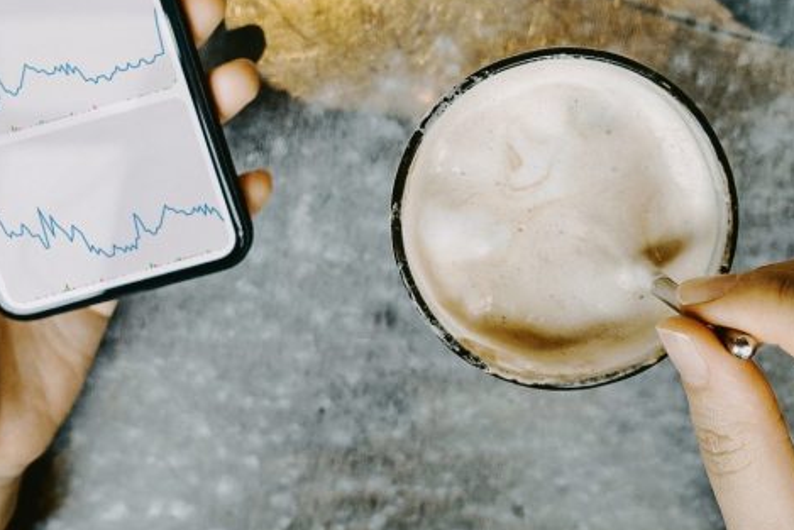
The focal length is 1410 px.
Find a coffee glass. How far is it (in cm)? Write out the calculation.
Position in the image: (559, 212)
Opposite edges: (446, 344), (676, 90)
Size in the image = √((676 - 446)² + (344 - 90)²) = 343 px
Physical size ≈ 9.0 cm
Distance = focal length × physical size / size in the image = 1410 × 9.0 / 343 = 37.0 cm
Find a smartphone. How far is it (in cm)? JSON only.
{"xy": [29, 11], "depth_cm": 36.1}
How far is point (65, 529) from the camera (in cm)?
40.8
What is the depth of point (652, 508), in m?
0.408
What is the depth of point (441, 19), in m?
0.394
